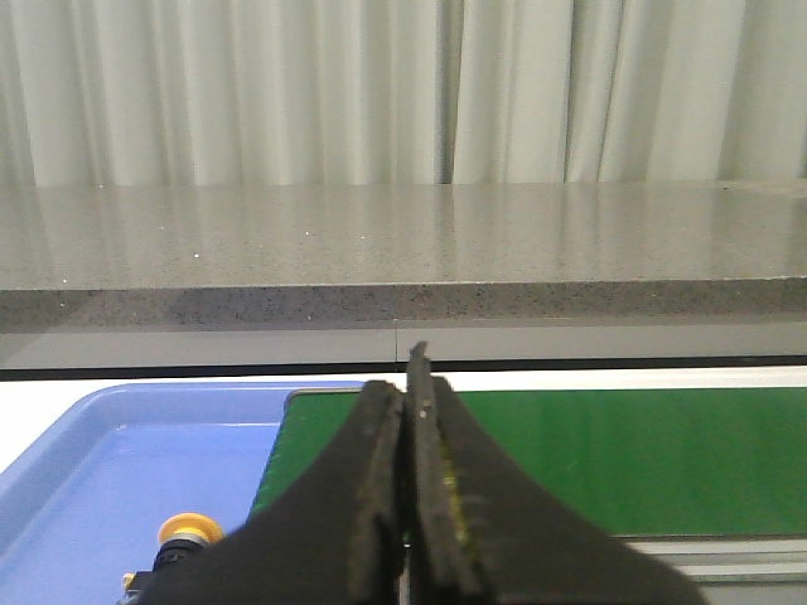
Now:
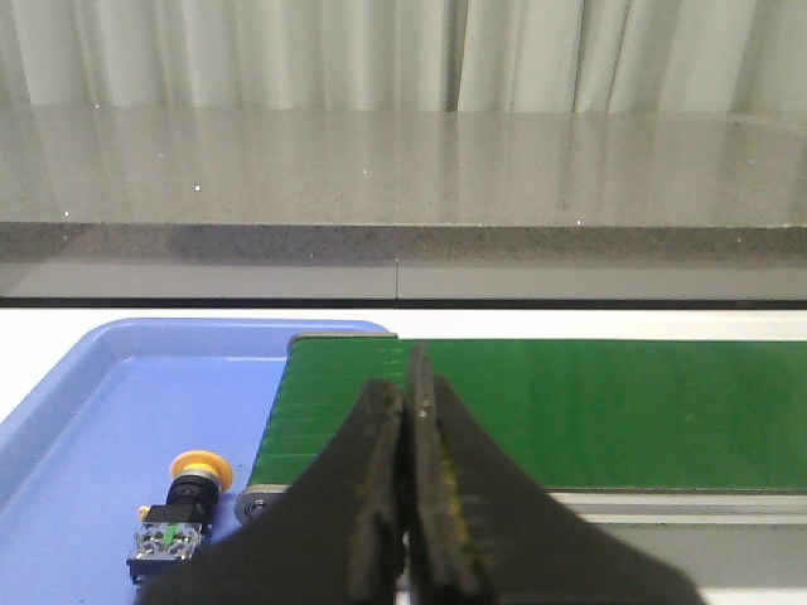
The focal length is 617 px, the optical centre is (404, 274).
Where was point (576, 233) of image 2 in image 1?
[575, 289]
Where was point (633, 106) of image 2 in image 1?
[623, 176]
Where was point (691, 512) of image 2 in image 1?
[716, 561]
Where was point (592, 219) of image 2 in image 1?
[589, 276]
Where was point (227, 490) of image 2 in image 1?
hidden
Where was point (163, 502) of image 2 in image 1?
[149, 569]
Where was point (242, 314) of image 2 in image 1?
[239, 380]
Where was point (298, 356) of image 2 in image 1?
[294, 412]
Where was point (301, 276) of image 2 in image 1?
[299, 339]
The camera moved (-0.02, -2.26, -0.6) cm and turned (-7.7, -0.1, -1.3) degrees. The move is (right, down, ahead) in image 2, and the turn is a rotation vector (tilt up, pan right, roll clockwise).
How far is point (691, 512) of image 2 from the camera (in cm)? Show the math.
In image 1: (716, 561)
Lens distortion: small
Corrected for the turn = (716, 561) rotated by (7.7, 0.1, 1.3) degrees = (696, 472)
Disparity in y = 472 - 512 = -40 px
Pixels from centre = 472 - 274 = 198 px
Depth = (focal length * move down - pixels from centre * move ahead) / disparity = (617 * (-2.26) - 198 * (-0.6)) / (-40) = (-1394.42 - (-118.8)) / (-40) = -1275.62 / (-40) = 31.9 cm
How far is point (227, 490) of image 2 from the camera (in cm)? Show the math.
In image 1: hidden, so can't triangulate
Depth by eye: about 40.8 cm
